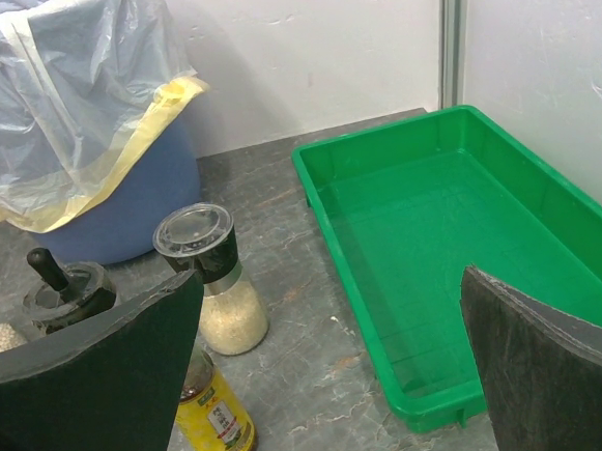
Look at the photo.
(1) If I rotate the picture 90 degrees clockwise, is the gripper above or below the jar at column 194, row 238? Return JSON.
Solution: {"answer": "below"}
(2) Which edge of the photo, left or right, is the jar nearer to? Return JSON.
Solution: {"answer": "left"}
(3) To slip past the green tray at column 437, row 199 without contact, should the gripper travel along the left or right part of the frame? Return JSON.
Solution: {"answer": "left"}
